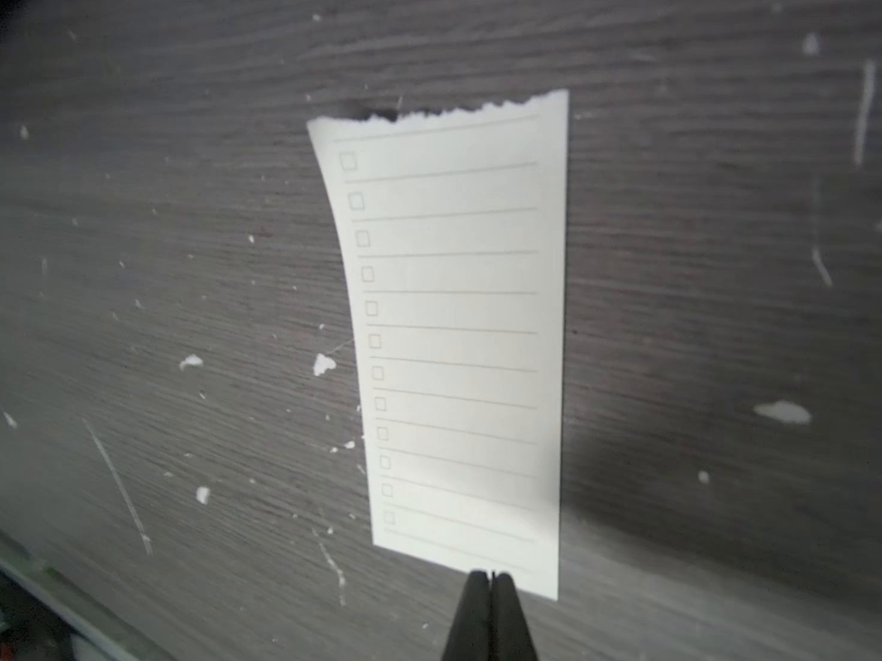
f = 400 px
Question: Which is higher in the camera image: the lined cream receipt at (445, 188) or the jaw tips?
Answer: the lined cream receipt at (445, 188)

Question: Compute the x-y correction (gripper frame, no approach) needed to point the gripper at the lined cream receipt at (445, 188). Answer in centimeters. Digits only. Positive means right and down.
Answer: -1.6, -7.9

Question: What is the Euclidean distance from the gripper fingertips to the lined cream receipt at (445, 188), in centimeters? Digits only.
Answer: 9.7

